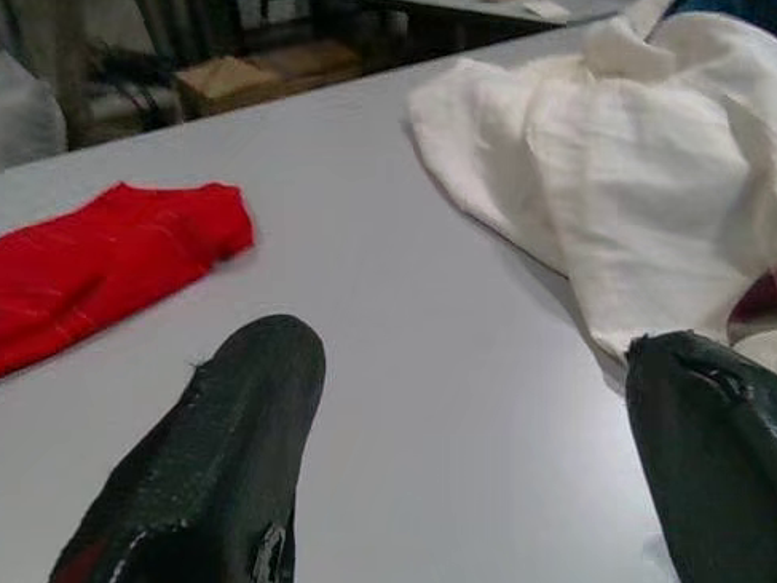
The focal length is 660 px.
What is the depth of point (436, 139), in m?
0.57
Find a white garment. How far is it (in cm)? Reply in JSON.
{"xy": [638, 162], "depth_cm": 37.8}
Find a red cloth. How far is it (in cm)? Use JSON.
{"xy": [42, 286], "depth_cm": 40.5}
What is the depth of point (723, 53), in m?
0.38
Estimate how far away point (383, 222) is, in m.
0.48
